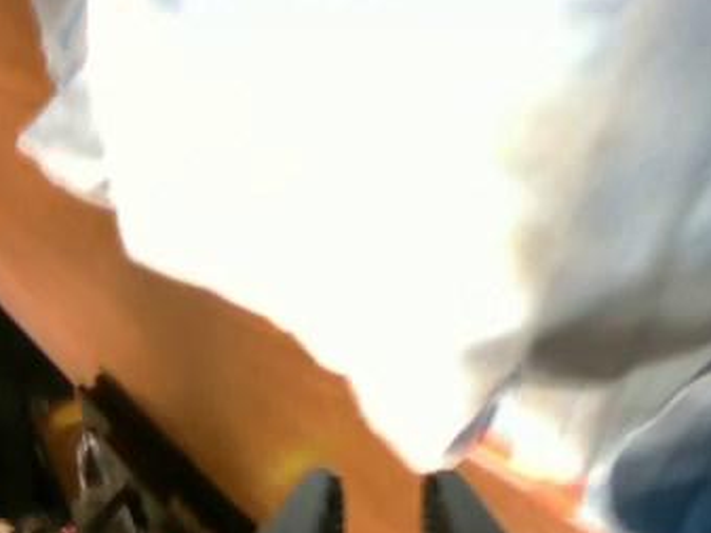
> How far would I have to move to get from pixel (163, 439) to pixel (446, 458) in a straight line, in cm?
29.2 cm.
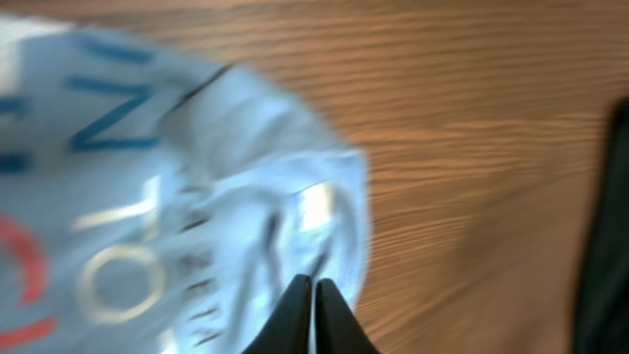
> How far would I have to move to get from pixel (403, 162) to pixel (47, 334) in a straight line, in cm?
23.8 cm.
